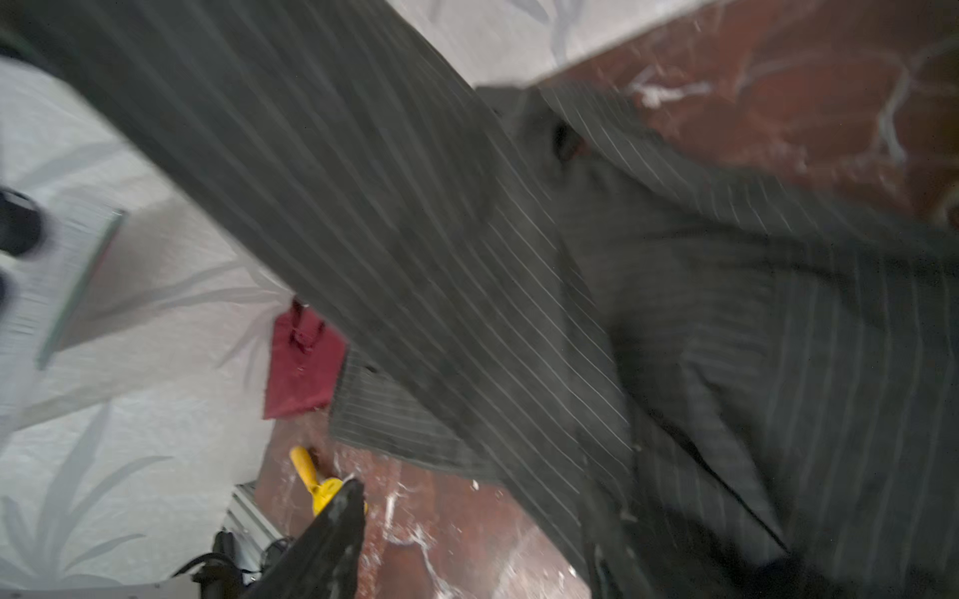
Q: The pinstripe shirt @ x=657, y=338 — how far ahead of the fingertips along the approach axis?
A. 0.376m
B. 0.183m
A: B
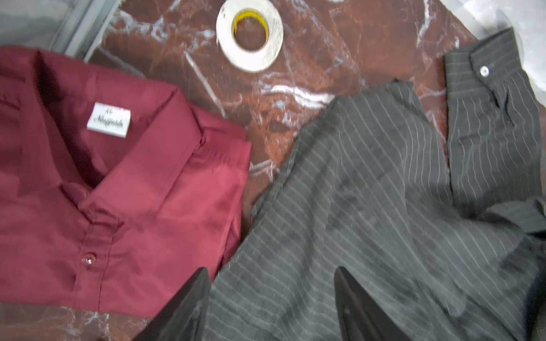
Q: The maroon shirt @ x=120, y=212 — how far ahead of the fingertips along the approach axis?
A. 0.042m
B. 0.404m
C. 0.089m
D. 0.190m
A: C
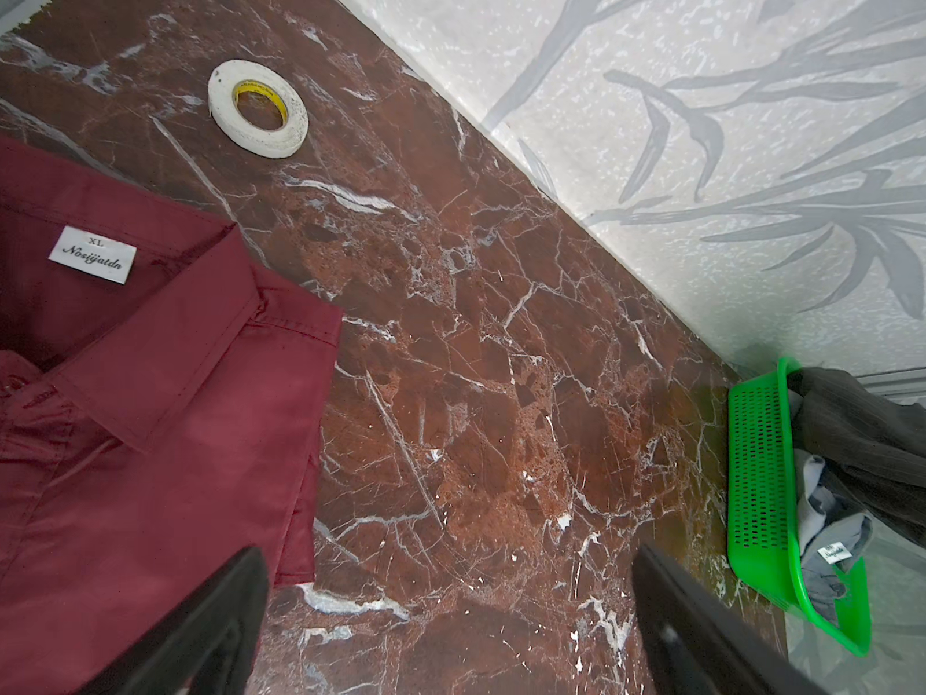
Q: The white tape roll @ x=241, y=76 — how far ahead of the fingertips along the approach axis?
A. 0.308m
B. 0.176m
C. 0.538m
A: A
